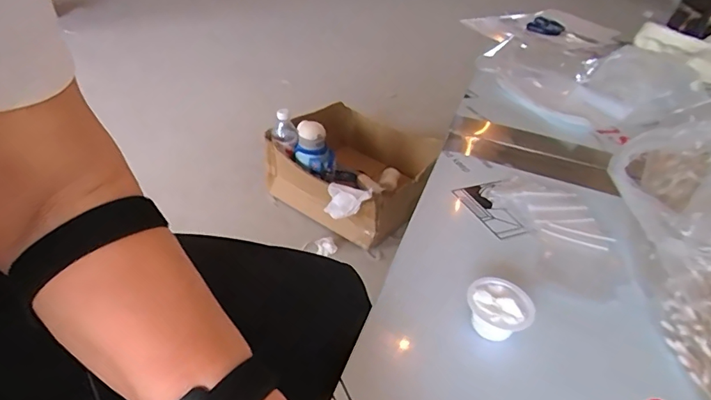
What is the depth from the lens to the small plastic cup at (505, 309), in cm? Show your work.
Edge pixels: (469, 308), (535, 308)
Physical span parallel to the image plane ≈ 5.5 cm
Span in pixels = 535 − 469 = 66 px
Focal length ≈ 460 px
Depth = focal length × physical span ÷ span in pixels = 460 × 5.5 ÷ 66 = 38.3 cm
